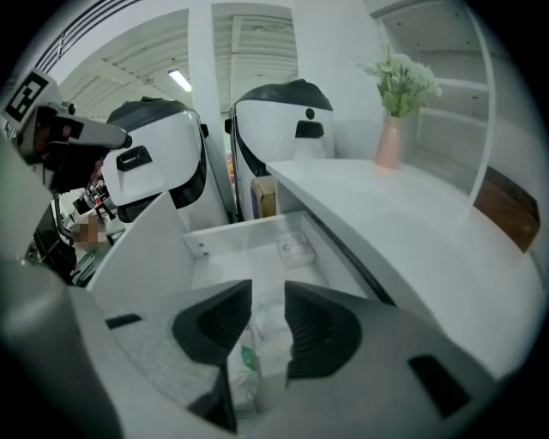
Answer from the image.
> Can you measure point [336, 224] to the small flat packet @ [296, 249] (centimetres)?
Straight line: 17.6 cm.
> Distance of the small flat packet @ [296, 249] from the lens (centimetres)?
I'd estimate 26.3 cm.
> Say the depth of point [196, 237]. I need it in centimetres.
About 27.0 cm.
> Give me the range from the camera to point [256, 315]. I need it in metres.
Point [256, 315] sits about 0.195 m away.
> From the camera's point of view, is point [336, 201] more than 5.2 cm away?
yes
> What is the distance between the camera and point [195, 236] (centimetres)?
Maybe 26.7 cm.
